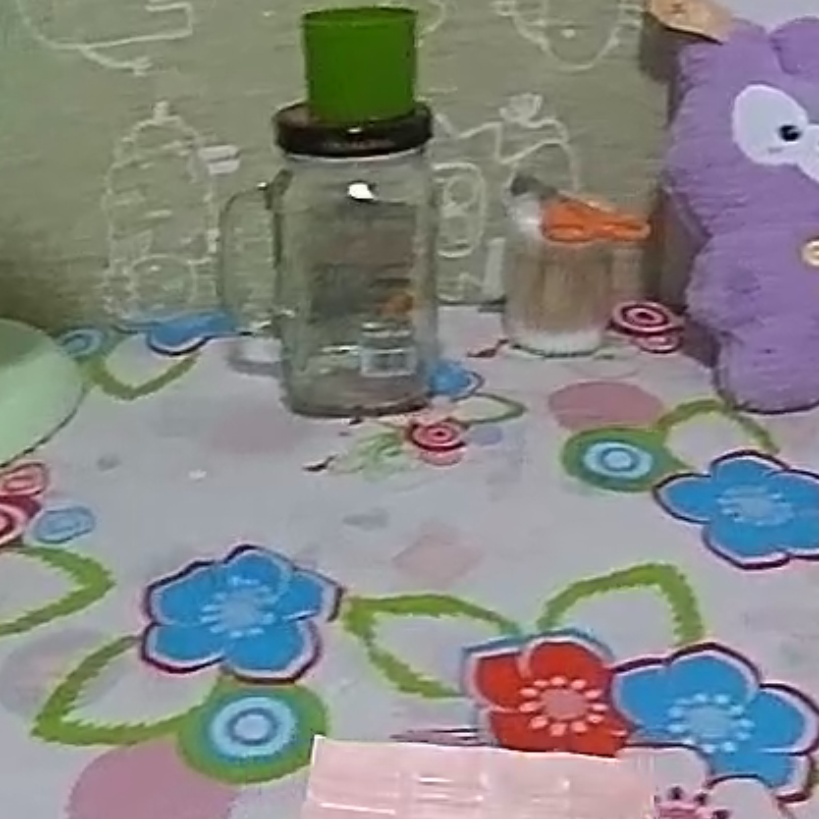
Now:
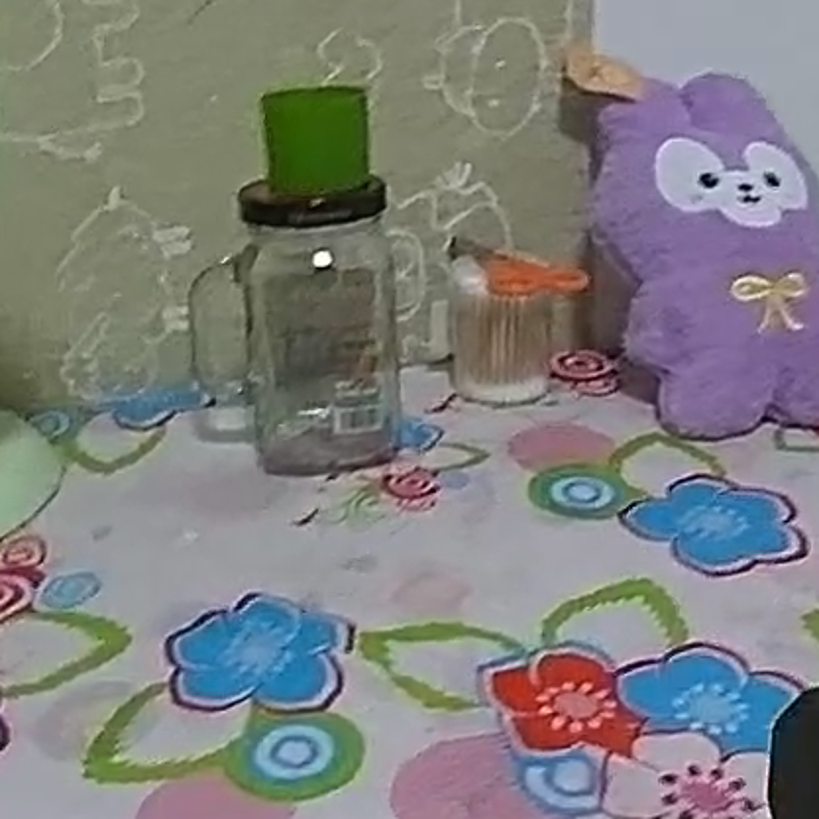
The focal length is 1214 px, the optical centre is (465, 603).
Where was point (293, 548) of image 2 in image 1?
[301, 497]
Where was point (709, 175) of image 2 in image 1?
[791, 128]
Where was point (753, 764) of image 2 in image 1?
[739, 796]
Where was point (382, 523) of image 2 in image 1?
[400, 476]
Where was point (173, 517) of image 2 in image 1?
[186, 452]
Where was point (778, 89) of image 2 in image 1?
out of view
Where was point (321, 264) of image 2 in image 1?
[359, 196]
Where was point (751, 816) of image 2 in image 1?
out of view
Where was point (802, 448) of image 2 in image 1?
out of view
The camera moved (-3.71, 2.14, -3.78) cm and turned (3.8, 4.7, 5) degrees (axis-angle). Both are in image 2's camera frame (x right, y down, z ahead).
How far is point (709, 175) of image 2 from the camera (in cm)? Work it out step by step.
In image 1: (791, 128)
Lens distortion: too large to triangulate
Depth by eye ~ 62.8 cm
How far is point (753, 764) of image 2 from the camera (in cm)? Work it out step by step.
In image 1: (739, 796)
Lens distortion: too large to triangulate
Depth by eye ~ 40.7 cm
